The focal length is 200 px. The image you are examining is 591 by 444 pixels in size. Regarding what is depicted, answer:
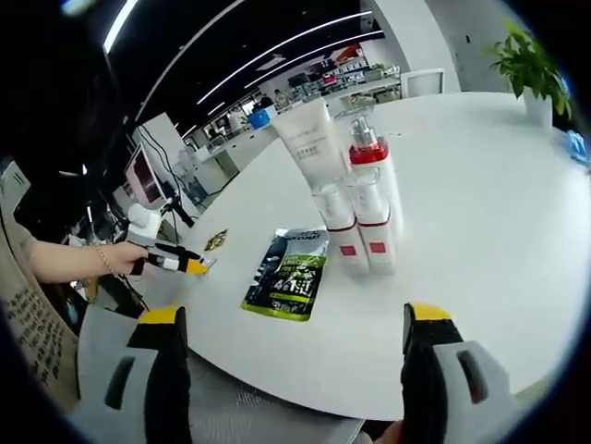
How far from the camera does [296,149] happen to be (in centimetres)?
19.0

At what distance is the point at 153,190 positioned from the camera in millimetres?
581

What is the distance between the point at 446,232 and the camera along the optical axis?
189mm

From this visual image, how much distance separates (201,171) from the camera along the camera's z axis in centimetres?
342.1

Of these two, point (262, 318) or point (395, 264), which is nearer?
point (395, 264)

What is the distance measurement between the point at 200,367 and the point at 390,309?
0.860 feet

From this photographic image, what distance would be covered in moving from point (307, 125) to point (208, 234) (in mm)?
457

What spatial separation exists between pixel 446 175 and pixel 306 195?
29.2 centimetres

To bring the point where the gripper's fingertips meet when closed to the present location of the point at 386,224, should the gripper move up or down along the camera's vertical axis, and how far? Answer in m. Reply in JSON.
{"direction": "up", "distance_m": 0.053}

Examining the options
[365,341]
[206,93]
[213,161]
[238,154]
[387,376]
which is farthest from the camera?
[206,93]

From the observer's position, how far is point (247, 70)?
160.89 inches

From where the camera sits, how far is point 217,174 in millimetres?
3564

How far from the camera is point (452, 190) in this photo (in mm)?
227

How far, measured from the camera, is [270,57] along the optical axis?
3784 mm

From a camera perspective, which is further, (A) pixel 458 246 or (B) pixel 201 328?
(B) pixel 201 328

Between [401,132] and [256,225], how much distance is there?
0.47 meters

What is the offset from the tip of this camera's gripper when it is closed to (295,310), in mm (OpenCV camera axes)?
(-9, 51, 90)

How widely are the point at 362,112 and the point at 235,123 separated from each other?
436.6 centimetres

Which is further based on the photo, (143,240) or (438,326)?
(143,240)

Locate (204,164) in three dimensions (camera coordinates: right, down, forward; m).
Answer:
(-1.718, -1.111, 3.367)

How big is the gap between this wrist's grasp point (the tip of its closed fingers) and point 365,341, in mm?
87

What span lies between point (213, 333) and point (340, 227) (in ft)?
0.79

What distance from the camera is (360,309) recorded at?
0.18 metres

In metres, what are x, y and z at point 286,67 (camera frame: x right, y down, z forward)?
(-0.192, -4.342, 4.234)

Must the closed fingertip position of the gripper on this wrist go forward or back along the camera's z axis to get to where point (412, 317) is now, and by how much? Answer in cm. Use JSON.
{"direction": "back", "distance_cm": 5.0}

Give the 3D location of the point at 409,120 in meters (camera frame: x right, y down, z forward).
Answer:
(0.389, -0.339, 0.502)

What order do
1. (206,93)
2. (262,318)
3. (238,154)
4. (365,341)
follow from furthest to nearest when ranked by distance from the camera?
1. (206,93)
2. (238,154)
3. (262,318)
4. (365,341)
